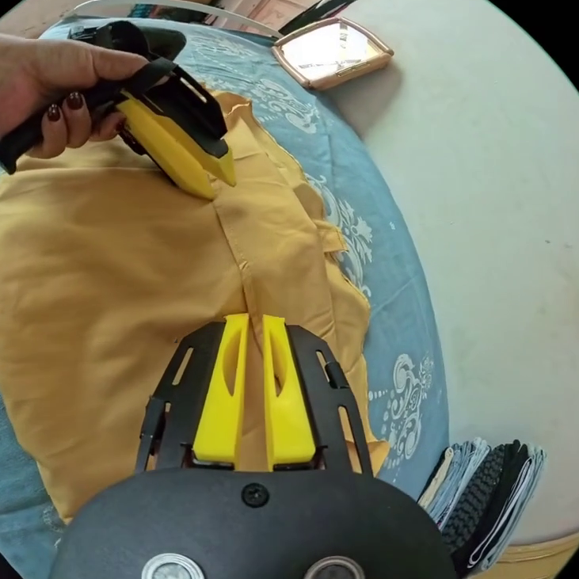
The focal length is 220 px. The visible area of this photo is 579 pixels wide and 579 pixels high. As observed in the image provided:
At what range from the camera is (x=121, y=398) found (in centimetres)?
12.9

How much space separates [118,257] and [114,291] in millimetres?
32

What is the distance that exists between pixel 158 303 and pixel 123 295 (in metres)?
0.032

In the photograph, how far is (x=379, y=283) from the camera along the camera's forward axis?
0.451 m

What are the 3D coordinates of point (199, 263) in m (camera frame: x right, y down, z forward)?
(-0.083, -0.026, 0.198)

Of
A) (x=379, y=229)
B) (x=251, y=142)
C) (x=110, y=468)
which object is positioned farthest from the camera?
(x=379, y=229)

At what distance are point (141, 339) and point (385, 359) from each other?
40.5 centimetres

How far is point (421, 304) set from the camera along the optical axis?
589mm

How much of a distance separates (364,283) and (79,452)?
466 mm

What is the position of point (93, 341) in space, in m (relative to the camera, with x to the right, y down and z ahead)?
(-0.155, 0.036, 0.129)

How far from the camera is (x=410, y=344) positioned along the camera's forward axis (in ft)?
1.595

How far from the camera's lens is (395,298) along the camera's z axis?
0.486m

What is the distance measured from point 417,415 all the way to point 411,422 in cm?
3.8

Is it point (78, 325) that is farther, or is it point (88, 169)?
point (88, 169)

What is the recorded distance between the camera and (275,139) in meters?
0.395

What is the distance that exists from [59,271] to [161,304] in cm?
9.8

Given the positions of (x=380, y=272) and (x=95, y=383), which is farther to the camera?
(x=380, y=272)

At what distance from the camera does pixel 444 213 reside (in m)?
0.597

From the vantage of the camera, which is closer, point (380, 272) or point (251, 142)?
point (251, 142)

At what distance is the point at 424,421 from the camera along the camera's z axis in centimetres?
47.6

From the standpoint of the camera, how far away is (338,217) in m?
0.425

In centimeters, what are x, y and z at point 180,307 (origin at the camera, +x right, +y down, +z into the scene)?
(-9.4, 1.4, 17.6)

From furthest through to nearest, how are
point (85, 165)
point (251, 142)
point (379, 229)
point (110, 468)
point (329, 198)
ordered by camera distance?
point (379, 229), point (329, 198), point (251, 142), point (85, 165), point (110, 468)
